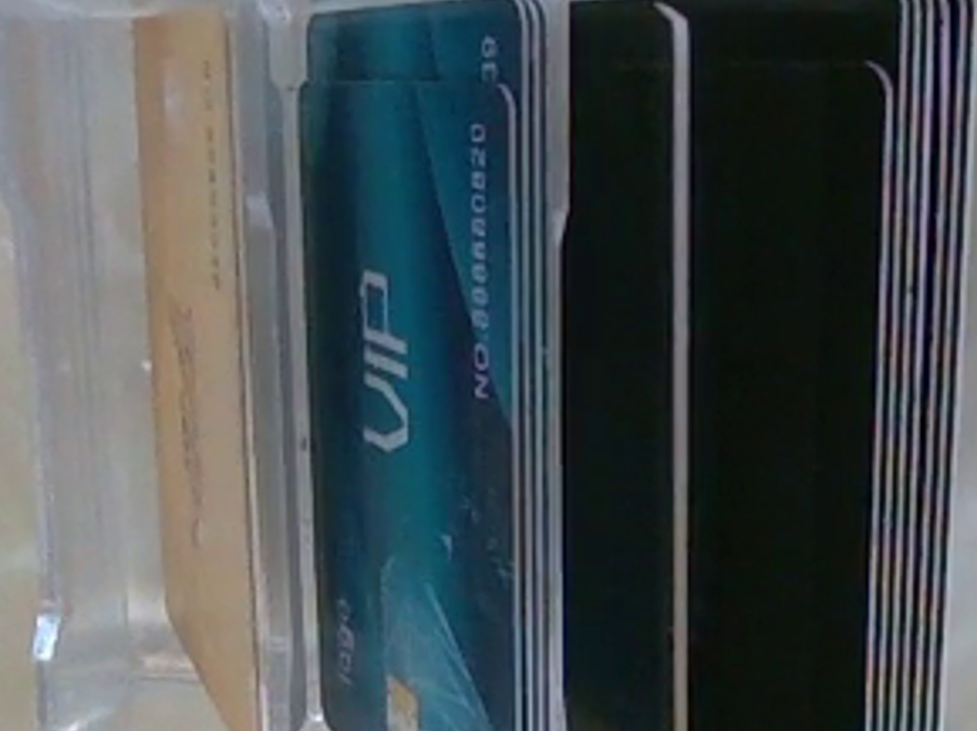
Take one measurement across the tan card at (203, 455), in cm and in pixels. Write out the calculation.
True size ~ 8.5 cm
Opposite edges: (179, 12), (217, 709)
Apparent size = sqrt((217 - 179)**2 + (709 - 12)**2) = 698 px
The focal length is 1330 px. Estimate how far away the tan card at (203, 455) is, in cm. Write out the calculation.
Depth = focal length * true size / apparent size = 1330 * 8.5 / 698 = 16.2 cm
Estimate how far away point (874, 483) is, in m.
0.112
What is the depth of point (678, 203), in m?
0.119
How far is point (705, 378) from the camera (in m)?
0.122
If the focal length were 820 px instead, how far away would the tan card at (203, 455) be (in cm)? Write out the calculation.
Depth = focal length * true size / apparent size = 820 * 8.5 / 698 = 10.0 cm
